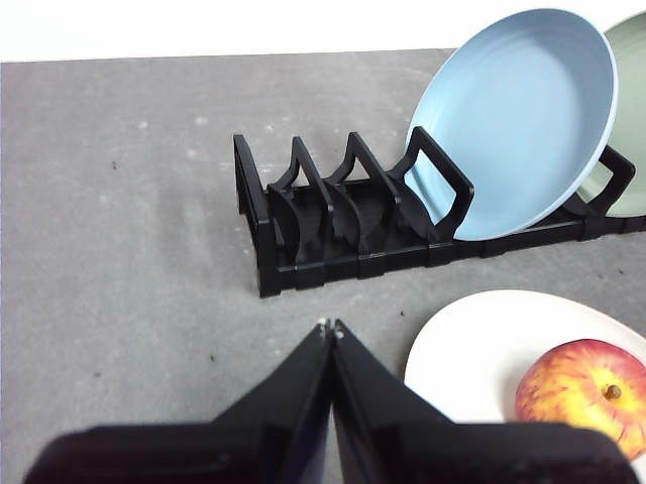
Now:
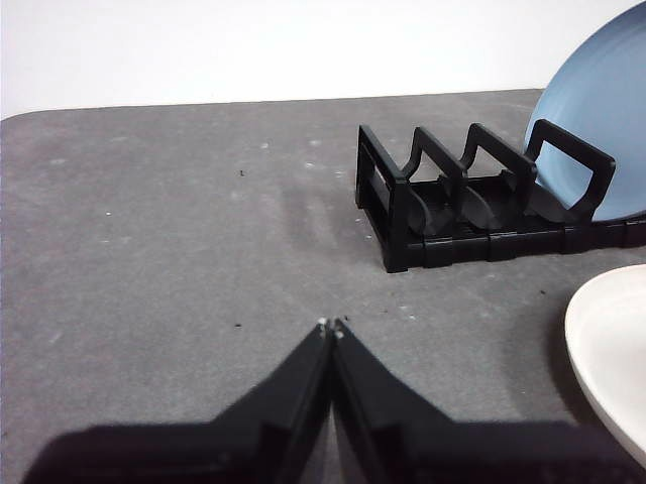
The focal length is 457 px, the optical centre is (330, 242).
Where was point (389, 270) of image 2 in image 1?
[261, 295]
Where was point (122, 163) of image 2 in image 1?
out of view
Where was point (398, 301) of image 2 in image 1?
[266, 334]
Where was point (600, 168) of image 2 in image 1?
[461, 193]
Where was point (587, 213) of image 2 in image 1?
[450, 231]
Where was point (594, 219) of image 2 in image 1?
[455, 237]
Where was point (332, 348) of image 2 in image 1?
on the gripper
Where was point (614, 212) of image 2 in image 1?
[475, 228]
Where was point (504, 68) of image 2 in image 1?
[407, 26]
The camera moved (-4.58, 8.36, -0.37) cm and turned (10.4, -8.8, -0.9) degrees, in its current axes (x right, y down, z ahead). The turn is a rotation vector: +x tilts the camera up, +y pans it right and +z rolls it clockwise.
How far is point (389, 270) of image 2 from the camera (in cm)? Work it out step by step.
Same point in image 1: (261, 295)
Lens distortion: small
Without the rotation = (261, 295) rotated by (-10.4, 8.8, 0.9) degrees = (329, 380)
Parallax in y = 380 - 270 = 110 px
Pixels from centre = 380 - 242 = 138 px
Depth = (focal length * move down - pixels from centre * move ahead) / parallax = (457 * 8.36 - 138 * (-0.37)) / 110 = (3820.52 - (-51.06)) / 110 = 3871.58 / 110 = 35.2 cm
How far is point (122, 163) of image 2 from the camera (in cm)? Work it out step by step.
Same point in image 1: out of view, so can't triangulate
Estimated depth ~ 52.3 cm
